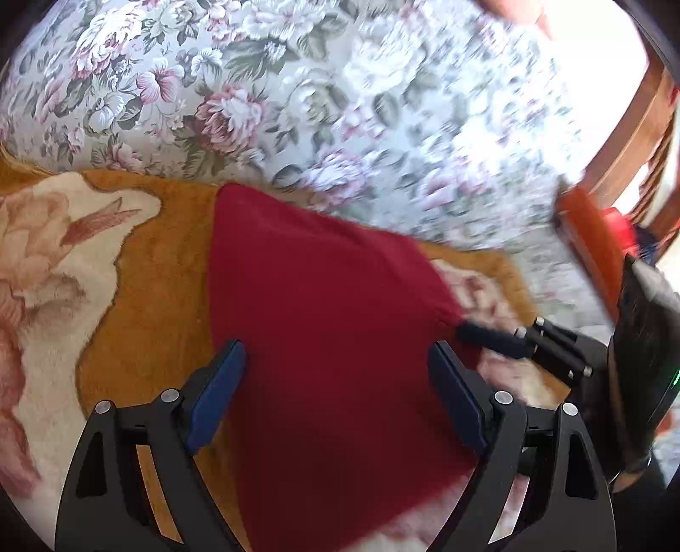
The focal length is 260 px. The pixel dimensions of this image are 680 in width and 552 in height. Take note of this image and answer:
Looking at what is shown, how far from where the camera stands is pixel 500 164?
0.368 metres

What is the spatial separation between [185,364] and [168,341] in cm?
2.2

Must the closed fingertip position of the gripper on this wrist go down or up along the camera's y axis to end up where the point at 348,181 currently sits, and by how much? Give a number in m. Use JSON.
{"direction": "up", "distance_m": 0.157}

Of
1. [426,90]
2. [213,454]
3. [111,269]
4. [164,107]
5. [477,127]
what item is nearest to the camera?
[213,454]

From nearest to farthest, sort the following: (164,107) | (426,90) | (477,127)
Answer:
(164,107), (426,90), (477,127)

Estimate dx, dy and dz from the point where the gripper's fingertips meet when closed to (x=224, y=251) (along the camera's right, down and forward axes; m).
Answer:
(-0.085, -0.055, 0.055)

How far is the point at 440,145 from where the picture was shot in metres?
0.325

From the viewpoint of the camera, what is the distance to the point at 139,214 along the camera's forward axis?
210 mm

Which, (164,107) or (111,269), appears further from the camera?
(164,107)

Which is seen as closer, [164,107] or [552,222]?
[164,107]

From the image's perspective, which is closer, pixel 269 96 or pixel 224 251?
pixel 224 251

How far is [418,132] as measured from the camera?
0.308m

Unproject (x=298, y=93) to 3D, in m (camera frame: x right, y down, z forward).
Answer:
(-0.044, -0.209, 0.242)

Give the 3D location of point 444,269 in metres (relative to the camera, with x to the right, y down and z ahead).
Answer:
(0.171, -0.014, 0.393)

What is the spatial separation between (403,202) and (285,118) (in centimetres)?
19.7

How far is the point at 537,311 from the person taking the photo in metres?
0.375

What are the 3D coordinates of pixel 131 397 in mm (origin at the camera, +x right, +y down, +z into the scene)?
(-133, 78, 118)

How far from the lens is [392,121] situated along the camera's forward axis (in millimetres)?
291

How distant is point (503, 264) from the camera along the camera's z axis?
437 mm

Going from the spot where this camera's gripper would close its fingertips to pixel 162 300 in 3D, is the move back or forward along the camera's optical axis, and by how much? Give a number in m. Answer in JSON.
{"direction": "forward", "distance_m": 0.042}

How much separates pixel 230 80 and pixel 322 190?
0.181 meters

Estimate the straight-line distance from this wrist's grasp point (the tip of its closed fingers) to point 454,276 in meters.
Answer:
0.321

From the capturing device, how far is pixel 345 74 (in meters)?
0.246

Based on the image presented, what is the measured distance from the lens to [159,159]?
0.758 ft

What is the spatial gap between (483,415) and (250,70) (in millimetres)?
343

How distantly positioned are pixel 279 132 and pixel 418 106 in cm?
19.3

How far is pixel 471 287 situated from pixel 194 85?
476mm
